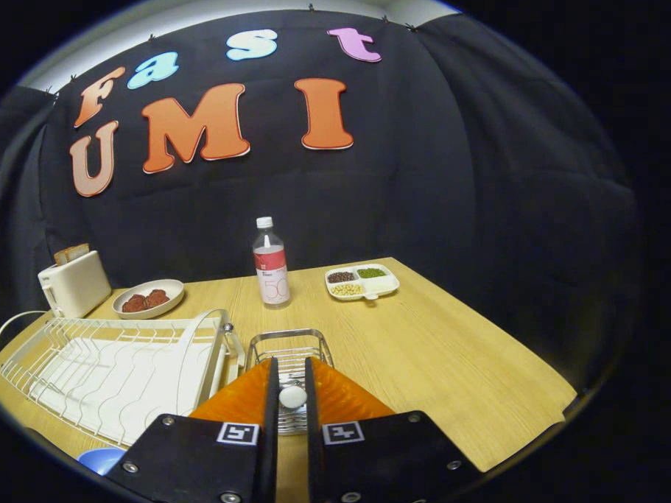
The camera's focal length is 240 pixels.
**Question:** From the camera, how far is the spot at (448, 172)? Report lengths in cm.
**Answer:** 75.1

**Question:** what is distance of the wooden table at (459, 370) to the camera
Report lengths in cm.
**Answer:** 24.3

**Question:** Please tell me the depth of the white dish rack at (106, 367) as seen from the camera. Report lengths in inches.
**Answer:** 7.8

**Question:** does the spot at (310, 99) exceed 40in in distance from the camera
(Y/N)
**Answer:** N

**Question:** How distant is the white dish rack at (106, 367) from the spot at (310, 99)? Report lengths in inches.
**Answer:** 34.9

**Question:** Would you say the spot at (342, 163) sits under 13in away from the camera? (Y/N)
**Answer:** N

